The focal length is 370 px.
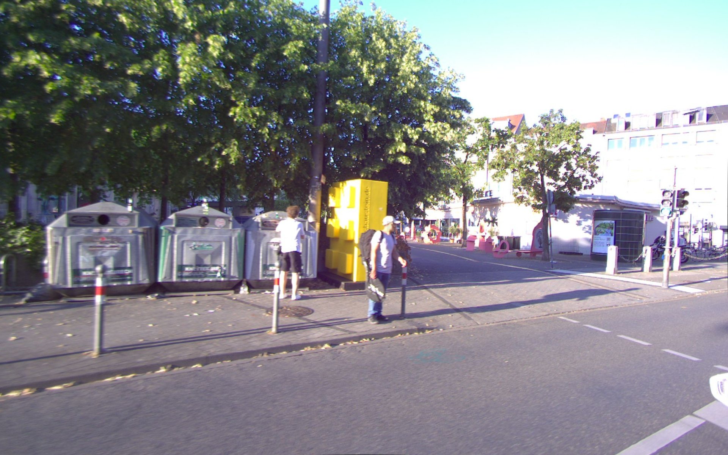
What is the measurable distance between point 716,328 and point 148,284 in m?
10.2

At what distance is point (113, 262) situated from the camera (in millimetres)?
6353

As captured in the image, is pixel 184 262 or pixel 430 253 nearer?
pixel 184 262

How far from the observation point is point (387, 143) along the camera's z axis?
30.5 ft

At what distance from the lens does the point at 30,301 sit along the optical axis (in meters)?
5.96

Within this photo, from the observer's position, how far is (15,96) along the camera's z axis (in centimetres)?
638

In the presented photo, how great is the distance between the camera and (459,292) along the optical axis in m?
8.49

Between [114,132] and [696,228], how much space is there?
56174 millimetres

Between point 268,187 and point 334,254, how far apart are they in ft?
7.79

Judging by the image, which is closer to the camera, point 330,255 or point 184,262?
point 184,262

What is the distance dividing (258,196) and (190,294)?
131 inches

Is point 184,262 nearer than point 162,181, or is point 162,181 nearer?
point 184,262

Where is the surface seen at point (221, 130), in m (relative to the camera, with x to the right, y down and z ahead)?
(-3.03, -1.99, 7.78)

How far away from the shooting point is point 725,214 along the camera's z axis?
50097 millimetres

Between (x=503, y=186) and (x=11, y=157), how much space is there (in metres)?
67.1

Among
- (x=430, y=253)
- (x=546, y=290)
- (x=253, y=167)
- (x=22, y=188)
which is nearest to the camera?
(x=22, y=188)

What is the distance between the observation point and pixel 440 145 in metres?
10.4

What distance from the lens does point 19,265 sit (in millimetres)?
7013

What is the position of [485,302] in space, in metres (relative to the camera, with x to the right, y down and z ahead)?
(2.46, 1.43, 7.74)

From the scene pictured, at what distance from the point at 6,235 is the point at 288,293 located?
5344 mm

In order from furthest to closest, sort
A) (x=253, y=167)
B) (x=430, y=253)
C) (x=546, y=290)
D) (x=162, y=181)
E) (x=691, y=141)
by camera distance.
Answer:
(x=691, y=141)
(x=430, y=253)
(x=253, y=167)
(x=546, y=290)
(x=162, y=181)

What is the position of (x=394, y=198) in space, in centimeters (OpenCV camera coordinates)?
(75, -84, 1023)

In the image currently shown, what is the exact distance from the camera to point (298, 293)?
748cm
